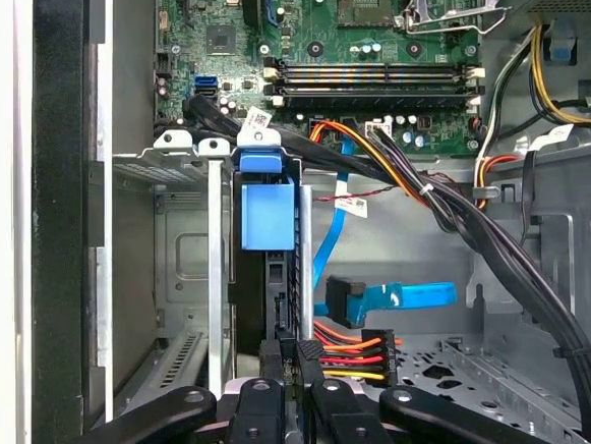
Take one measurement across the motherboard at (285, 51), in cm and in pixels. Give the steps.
Physical span ≈ 24.2 cm
Edge pixels: (157, 49), (477, 56)
Apparent span = √((477 - 157)² + (56 - 49)²) = 320 px
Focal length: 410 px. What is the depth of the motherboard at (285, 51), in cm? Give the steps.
Depth = focal length × physical span / apparent span = 410 × 24.2 / 320 = 31.0 cm
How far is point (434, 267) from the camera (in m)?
0.32
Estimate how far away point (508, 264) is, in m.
0.20
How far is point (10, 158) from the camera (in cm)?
32.0
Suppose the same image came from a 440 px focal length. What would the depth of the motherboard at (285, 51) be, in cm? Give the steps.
Depth = focal length × physical span / apparent span = 440 × 24.2 / 320 = 33.3 cm
